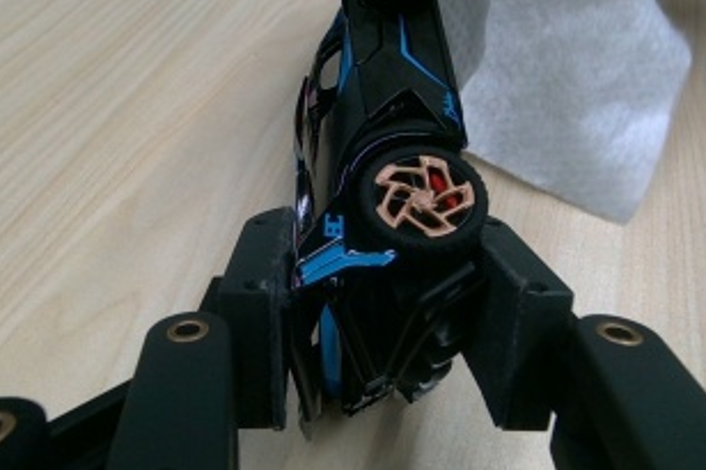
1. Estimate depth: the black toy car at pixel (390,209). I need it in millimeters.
74 millimeters
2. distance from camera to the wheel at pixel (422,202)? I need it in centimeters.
7.2 centimeters
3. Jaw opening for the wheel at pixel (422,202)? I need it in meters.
0.019 meters
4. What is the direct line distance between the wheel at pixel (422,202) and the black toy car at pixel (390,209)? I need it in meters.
0.005 meters
